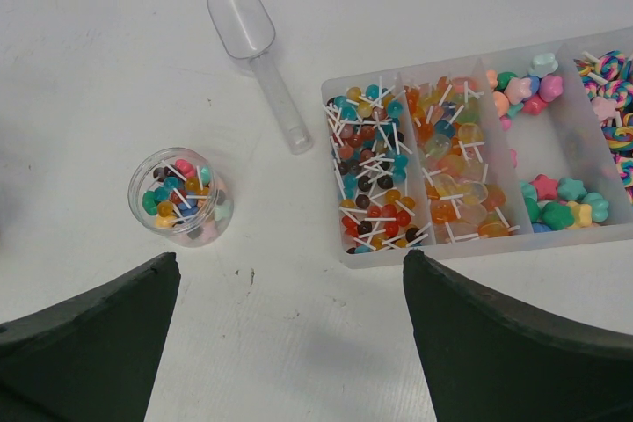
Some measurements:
What's the remaining forward stroke to the scoop?
a. 140.2in
b. 14.8in
c. 31.3in
d. 66.3in

b

left or right of the jaws: the scoop
a. left
b. right

a

